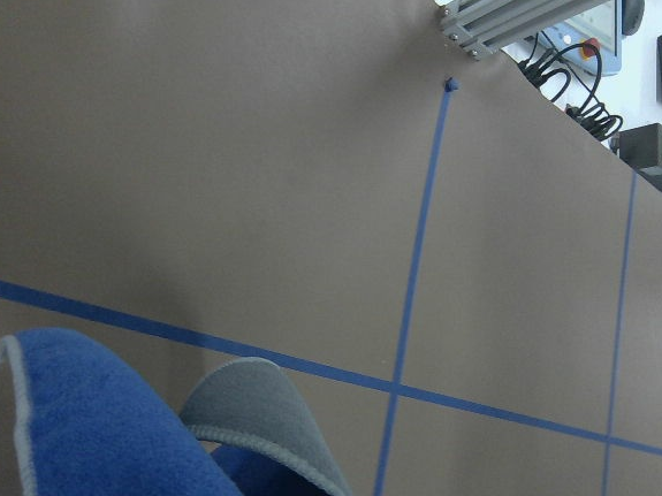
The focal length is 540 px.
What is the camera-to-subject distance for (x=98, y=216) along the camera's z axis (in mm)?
363

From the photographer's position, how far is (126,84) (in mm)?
381

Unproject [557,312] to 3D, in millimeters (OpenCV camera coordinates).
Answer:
(284, 81, 667)

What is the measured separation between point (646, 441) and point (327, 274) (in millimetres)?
613

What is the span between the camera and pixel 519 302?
0.624 metres

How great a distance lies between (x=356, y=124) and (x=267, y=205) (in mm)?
125

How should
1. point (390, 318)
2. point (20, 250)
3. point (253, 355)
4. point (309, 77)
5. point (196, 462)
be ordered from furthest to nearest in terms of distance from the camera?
1. point (390, 318)
2. point (309, 77)
3. point (253, 355)
4. point (20, 250)
5. point (196, 462)

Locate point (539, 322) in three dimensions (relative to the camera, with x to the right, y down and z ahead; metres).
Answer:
(0.252, 0.090, 0.643)

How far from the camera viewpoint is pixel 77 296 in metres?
0.352

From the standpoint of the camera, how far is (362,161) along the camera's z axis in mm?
501

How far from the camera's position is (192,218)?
1.317 ft

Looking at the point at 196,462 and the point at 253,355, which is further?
the point at 253,355

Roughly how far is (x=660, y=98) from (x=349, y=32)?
895 millimetres

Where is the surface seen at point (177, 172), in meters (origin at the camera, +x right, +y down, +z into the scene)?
(-0.113, -0.056, 0.398)

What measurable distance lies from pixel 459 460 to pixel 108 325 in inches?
14.79

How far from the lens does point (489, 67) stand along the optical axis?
619mm

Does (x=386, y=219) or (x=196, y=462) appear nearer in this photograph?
(x=196, y=462)

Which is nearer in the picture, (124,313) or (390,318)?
(124,313)

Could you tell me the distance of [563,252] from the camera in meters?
0.683

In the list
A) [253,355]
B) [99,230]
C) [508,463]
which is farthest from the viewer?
[508,463]

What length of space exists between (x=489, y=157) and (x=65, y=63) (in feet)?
1.434

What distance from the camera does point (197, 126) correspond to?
41.0cm

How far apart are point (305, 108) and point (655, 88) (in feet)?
3.112
